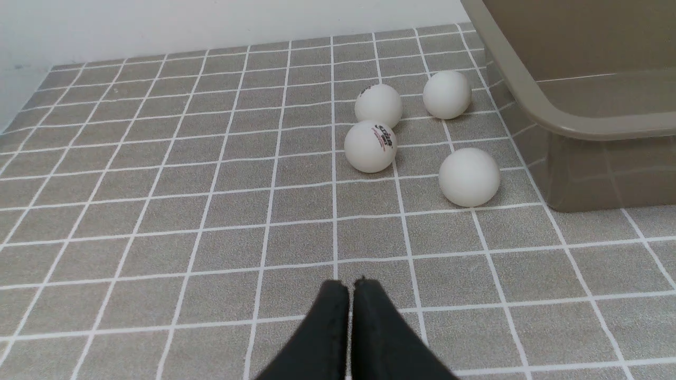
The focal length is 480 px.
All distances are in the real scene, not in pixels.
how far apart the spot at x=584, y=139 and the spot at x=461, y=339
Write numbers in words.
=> Thirteen centimetres
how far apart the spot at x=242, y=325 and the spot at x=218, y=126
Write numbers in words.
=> Twenty-one centimetres
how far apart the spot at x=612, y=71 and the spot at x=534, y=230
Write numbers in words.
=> Twenty-three centimetres
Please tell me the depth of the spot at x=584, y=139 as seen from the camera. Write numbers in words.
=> Twenty-six centimetres
